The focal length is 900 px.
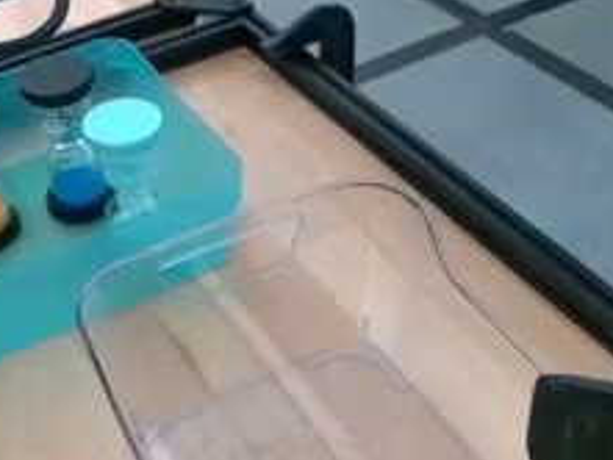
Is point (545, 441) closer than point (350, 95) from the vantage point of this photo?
Yes

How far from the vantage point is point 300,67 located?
686 millimetres

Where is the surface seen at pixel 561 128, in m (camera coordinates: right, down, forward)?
(0.546, -0.219, 2.081)

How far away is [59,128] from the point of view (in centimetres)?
53.8

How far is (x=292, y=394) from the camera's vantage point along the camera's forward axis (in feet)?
1.565

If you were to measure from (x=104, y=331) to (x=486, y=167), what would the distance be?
1.561 meters

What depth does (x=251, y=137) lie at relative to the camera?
0.644m

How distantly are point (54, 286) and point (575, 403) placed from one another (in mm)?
415

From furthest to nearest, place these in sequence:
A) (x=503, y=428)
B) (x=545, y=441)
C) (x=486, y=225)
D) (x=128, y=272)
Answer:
(x=486, y=225) > (x=128, y=272) > (x=503, y=428) > (x=545, y=441)

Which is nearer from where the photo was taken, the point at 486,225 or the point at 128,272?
the point at 128,272

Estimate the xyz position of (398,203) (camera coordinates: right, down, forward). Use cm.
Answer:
(5.6, -1.6, 59.3)

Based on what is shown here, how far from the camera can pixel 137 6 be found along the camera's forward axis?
2.442 ft

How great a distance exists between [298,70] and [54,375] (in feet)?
1.027

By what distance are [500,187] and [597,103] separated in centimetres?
38.8

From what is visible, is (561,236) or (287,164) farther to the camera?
(561,236)

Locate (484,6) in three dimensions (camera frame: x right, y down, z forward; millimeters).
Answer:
(452, -582, 2476)

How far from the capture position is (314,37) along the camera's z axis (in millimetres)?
697

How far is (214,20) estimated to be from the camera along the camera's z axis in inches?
28.73

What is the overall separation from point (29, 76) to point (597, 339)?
351 mm

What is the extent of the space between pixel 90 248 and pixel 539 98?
6.020 ft

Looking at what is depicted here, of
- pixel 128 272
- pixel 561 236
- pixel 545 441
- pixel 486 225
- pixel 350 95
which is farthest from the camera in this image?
pixel 561 236

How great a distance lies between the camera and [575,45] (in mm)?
2333

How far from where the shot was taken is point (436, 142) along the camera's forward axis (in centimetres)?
204.5
